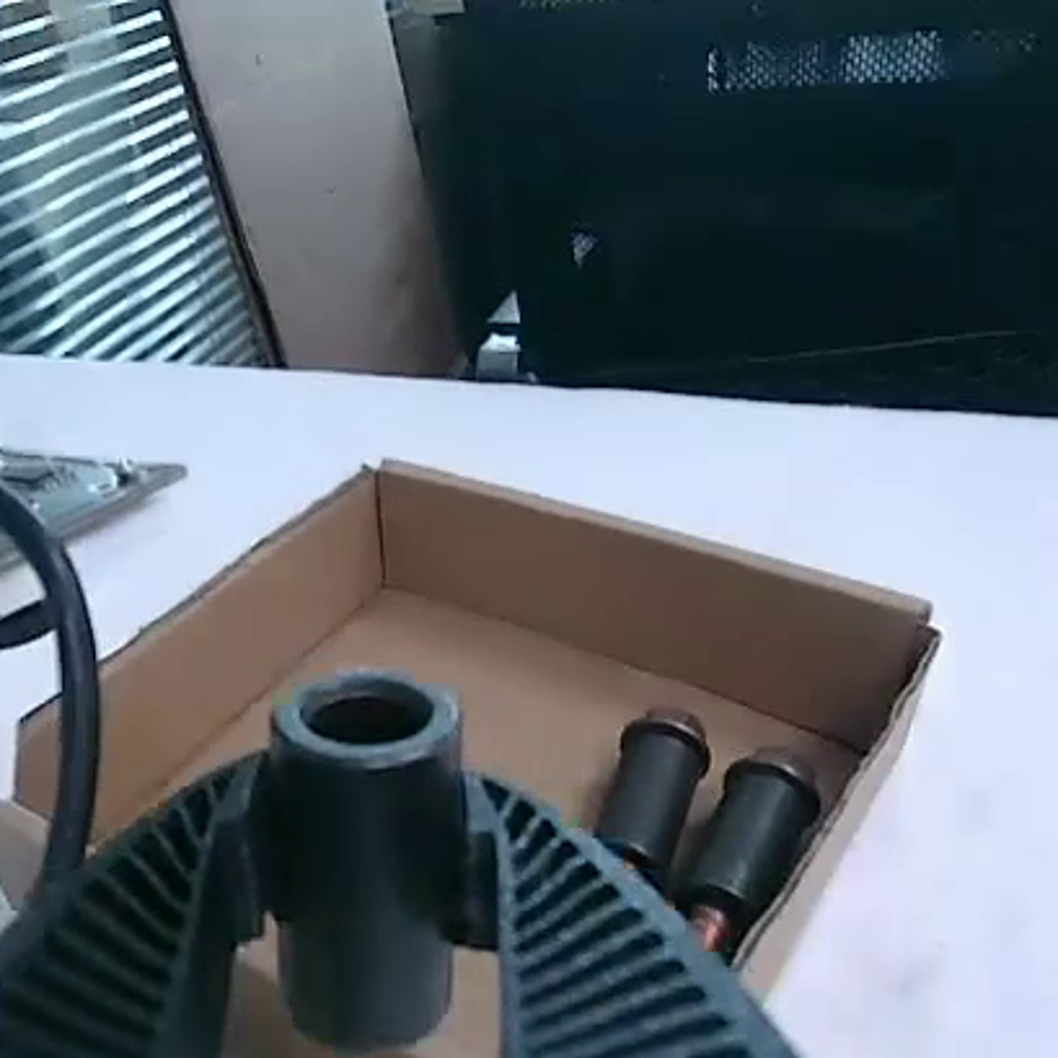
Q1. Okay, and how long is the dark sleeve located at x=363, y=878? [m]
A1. 0.04

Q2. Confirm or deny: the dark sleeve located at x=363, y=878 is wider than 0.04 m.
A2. no

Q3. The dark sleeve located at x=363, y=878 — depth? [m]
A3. 0.12

